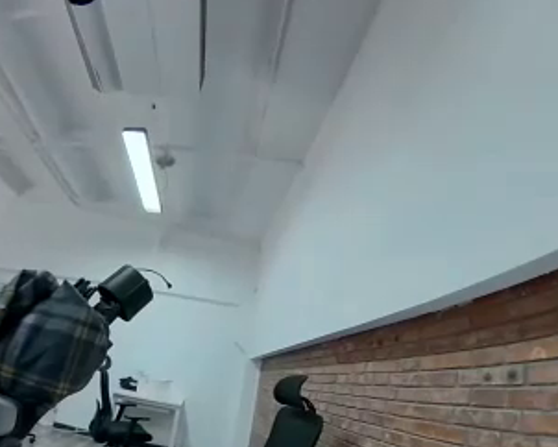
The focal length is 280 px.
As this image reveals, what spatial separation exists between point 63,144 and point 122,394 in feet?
10.920

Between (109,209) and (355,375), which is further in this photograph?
(109,209)

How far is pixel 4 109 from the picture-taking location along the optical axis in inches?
93.22

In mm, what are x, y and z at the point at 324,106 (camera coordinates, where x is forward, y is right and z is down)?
(2445, 390, -956)

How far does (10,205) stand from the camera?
3694mm

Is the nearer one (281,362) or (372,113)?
(372,113)

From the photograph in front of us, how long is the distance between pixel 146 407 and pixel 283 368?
6.614 ft

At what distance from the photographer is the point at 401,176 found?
1.281 metres

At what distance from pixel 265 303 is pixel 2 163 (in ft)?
14.834

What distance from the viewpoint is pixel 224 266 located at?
423.7cm

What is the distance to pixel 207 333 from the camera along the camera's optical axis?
3697 millimetres

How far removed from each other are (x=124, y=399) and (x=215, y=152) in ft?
10.337

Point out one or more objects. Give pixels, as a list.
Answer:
- umbrella (13, 357)

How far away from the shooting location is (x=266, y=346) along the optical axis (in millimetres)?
2864

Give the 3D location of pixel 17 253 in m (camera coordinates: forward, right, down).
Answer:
(3.393, -4.276, 0.181)

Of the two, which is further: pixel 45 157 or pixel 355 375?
pixel 45 157

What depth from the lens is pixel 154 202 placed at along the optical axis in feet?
10.591

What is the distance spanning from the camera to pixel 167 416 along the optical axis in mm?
2860
